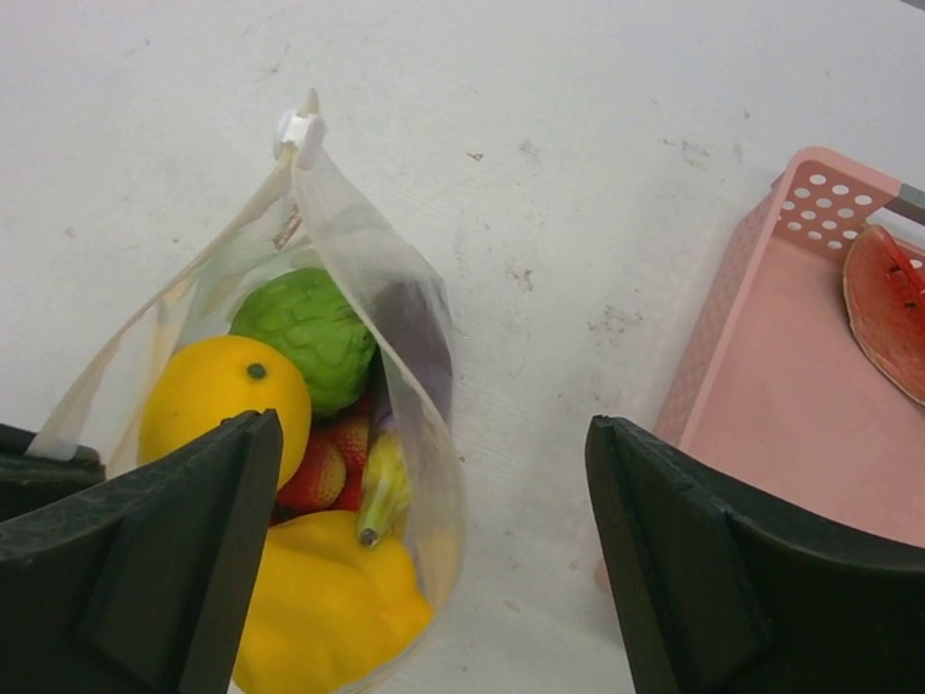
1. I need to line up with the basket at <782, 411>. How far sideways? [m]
Right 0.23 m.
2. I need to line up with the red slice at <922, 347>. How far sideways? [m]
Right 0.30 m.
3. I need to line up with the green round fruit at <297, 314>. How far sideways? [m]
Left 0.06 m.
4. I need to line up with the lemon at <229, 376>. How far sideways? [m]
Left 0.07 m.
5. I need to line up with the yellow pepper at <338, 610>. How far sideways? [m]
Left 0.03 m.
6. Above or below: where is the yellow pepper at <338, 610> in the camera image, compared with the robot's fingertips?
Below.
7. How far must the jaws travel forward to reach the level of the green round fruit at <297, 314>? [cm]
Approx. 11 cm.
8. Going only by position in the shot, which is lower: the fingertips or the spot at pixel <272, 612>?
The spot at pixel <272, 612>.
